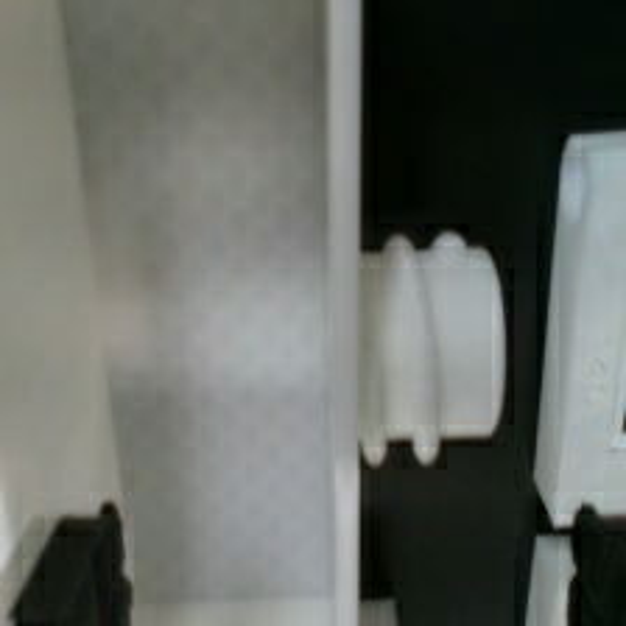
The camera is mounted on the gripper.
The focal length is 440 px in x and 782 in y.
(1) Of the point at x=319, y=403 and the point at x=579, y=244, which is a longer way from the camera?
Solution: the point at x=319, y=403
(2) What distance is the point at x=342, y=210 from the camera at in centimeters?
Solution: 6.1 cm
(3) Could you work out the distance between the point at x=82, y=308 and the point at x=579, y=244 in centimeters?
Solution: 11.4 cm
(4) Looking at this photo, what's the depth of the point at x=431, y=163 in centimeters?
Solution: 10.6 cm
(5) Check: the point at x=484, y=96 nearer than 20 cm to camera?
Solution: yes
